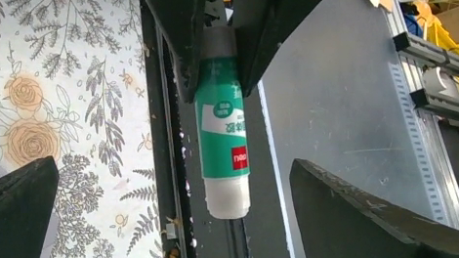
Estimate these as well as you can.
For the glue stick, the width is 1.8 cm.
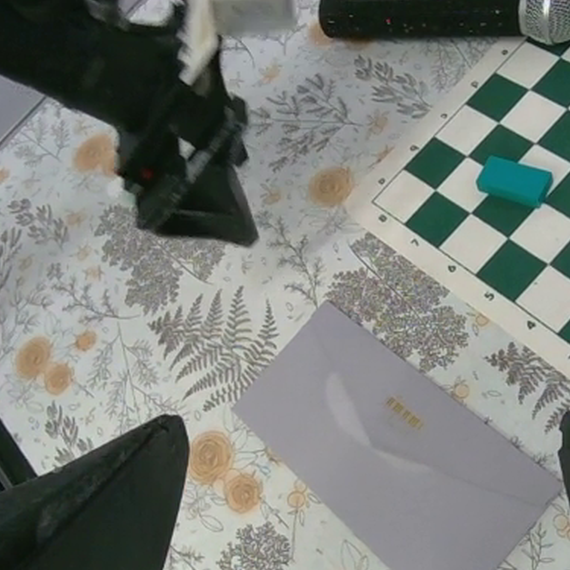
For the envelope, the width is 11.0 cm.
